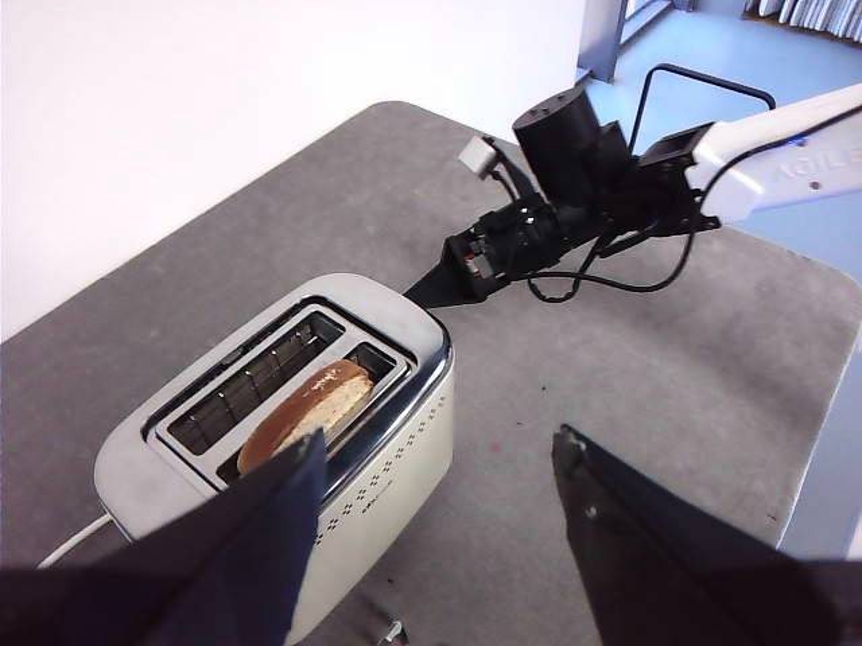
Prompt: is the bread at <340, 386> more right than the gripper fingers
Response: No.

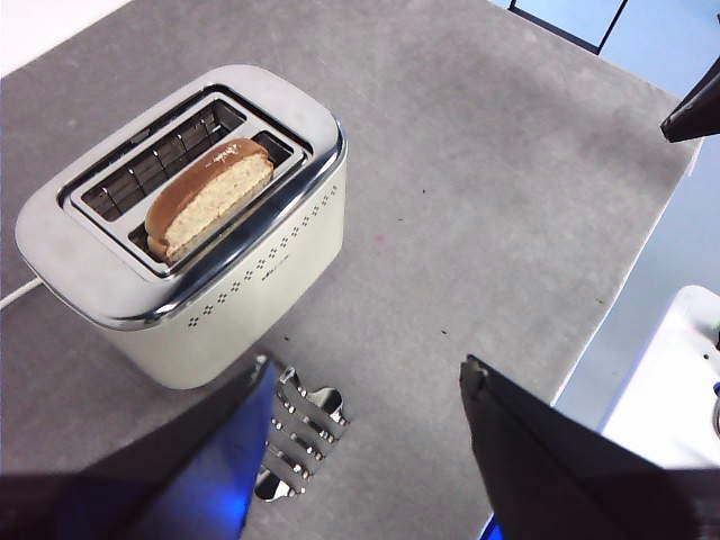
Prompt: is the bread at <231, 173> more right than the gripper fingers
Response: No.

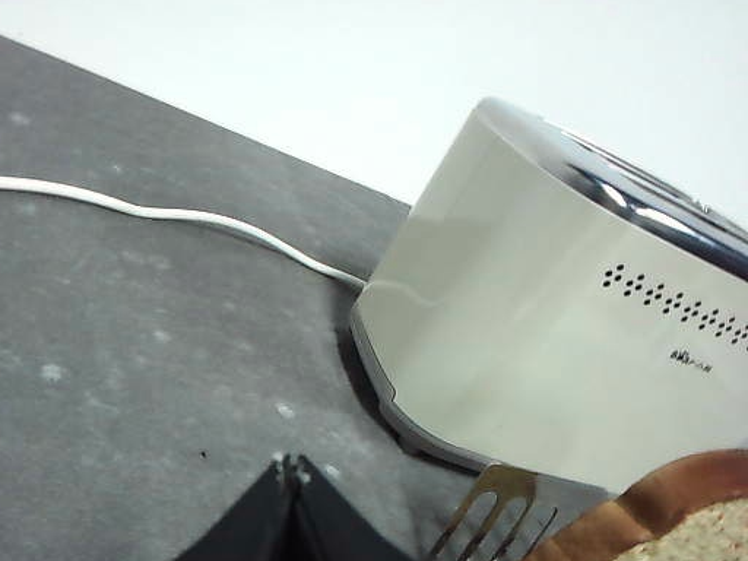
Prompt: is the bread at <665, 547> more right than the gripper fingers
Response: Yes.

